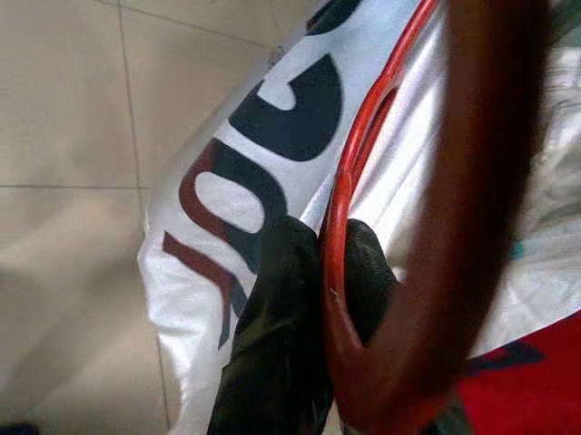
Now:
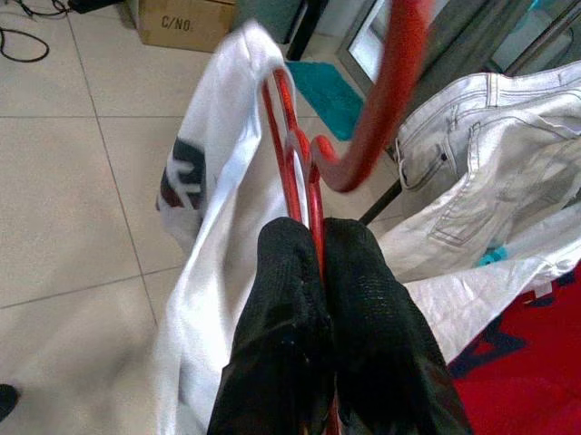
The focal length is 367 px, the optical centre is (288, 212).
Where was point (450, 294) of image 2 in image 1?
hidden
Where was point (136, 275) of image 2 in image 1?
[133, 187]
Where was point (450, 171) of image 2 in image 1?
hidden
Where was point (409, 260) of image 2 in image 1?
hidden
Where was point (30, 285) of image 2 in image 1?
[21, 170]
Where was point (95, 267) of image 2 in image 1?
[93, 168]
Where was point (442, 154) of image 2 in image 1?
hidden
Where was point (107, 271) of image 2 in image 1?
[104, 175]
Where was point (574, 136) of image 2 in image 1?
out of view
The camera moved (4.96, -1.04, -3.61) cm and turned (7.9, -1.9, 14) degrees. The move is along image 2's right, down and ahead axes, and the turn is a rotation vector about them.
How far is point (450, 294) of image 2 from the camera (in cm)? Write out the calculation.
In image 1: hidden, so can't triangulate
Depth ≈ 32.8 cm
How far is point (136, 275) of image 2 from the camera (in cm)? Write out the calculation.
In image 1: (133, 187)
Lens distortion: small
Corrected for the turn = (133, 187) rotated by (-7.9, 1.9, -14) degrees = (151, 274)
Parallax in x = 151 - 136 = 15 px
Pixels from centre = 151 - 288 = -137 px
Depth = (focal length · move right - pixels from centre · move ahead) / parallax = (367 · 4.96 - (-137) · (-3.61)) / 15 = (1820.32 - 494.57) / 15 = 1325.75 / 15 = 88.4 cm
